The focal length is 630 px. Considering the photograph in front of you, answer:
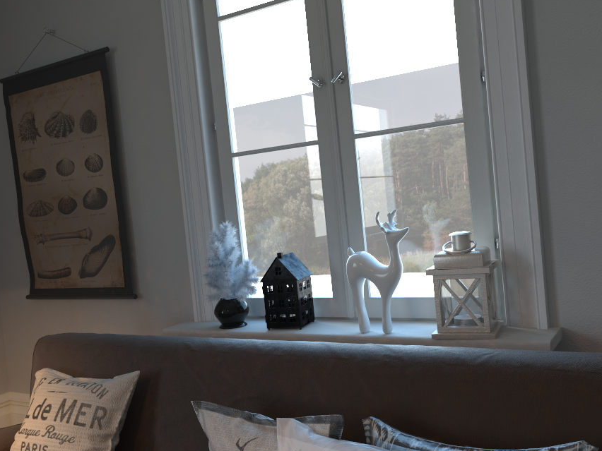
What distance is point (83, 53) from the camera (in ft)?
9.45

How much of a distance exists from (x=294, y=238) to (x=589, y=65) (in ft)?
3.95

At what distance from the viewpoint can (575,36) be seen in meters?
1.84

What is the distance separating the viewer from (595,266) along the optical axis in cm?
186

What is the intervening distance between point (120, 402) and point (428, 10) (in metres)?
1.62

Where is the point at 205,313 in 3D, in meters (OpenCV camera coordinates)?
(-0.40, 0.37, 2.66)

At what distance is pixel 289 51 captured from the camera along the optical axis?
7.91 feet

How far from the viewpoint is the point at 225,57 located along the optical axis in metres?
2.57

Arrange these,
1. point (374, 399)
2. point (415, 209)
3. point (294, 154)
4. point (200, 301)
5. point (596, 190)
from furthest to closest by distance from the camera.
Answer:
point (200, 301) > point (294, 154) > point (415, 209) > point (596, 190) > point (374, 399)

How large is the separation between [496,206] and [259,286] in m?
1.02

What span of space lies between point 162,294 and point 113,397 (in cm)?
91

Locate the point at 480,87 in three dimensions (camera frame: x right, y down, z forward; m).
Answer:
(0.58, -0.45, 2.03)

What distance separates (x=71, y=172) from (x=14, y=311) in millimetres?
933

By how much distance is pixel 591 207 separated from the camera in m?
1.85

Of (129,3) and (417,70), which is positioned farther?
(129,3)

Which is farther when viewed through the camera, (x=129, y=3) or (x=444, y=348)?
(x=129, y=3)

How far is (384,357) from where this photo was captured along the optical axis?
5.34 ft

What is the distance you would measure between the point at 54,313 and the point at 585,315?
8.26 ft

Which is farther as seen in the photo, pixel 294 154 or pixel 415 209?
pixel 294 154

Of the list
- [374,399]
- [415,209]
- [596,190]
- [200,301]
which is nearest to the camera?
[374,399]

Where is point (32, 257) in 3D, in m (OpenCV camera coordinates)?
(-1.37, 0.17, 3.23)

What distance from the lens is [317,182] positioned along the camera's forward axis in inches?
94.2

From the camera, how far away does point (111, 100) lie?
2875 mm
